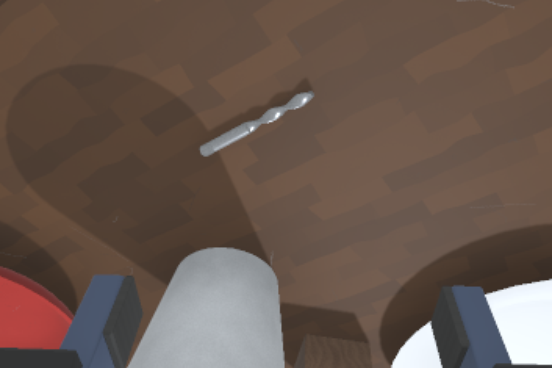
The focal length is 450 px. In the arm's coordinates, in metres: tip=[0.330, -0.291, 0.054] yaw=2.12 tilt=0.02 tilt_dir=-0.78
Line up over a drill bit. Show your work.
Drill bit: at (254, 124)
Going straight down, the gripper lands at: (298, 107)
Offset right in the picture: about -0.018 m
Offset up in the picture: about -0.007 m
Picture right, in the arm's axes = (cos(yaw), sin(yaw)) = (cos(2.12), sin(2.12)) = (-0.522, 0.853)
Picture up, in the arm's axes = (-sin(yaw), cos(yaw)) = (-0.853, -0.522)
Move = offset right * picture right + offset up * picture up = -0.018 * (-0.522, 0.853) + (-0.007) * (-0.853, -0.522) = (0.015, -0.012) m
Goal = tip + move = (0.330, -0.291) + (0.015, -0.012) = (0.345, -0.303) m
Distance to move = sqrt(0.015^2 + (-0.012)^2) = 0.019 m
Lined up to begin with (within 0.02 m)? 0.019 < 0.02, so yes
